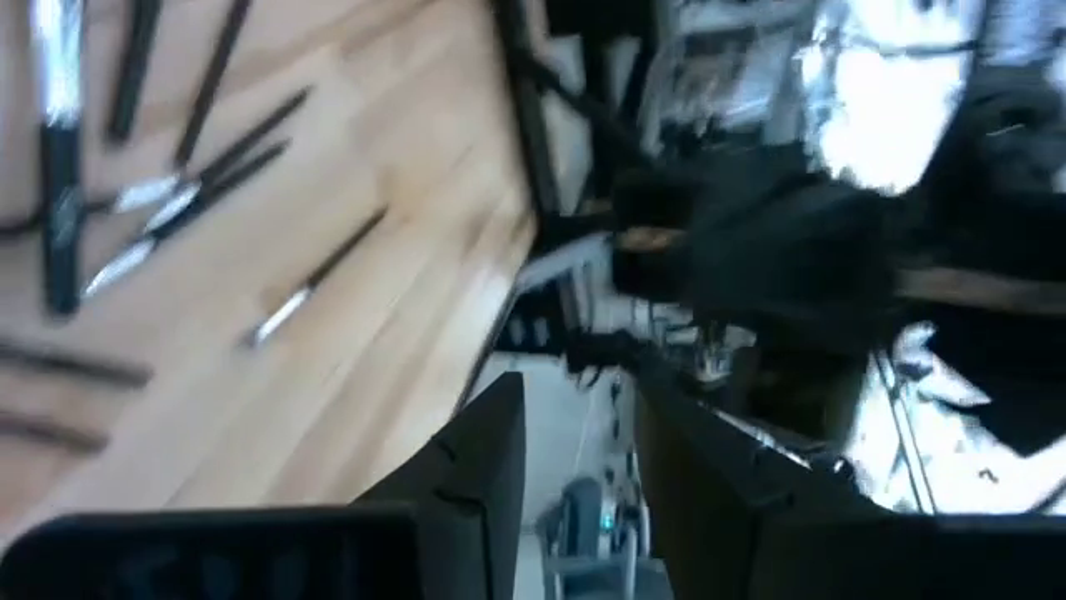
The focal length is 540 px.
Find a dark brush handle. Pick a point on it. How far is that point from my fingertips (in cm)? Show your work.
Where the fingertips would meet: pixel (587, 399), depth ≈ 11.0 cm
Dark brush handle: pixel (60, 135), depth ≈ 18.6 cm
Ahead = object depth − fingertip depth = 18.6 − 11.0 = 7.6 cm
Right of the fingertips ≈ -17.7 cm
Down from the fingertips ≈ -7.8 cm
Total distance = √(ahead² + right² + down²) = √(7.6² + (-17.7)² + (-7.8)²) = 20.8 cm
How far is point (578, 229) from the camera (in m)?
0.716
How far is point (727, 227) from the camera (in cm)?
16.3
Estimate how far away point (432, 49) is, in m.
0.452
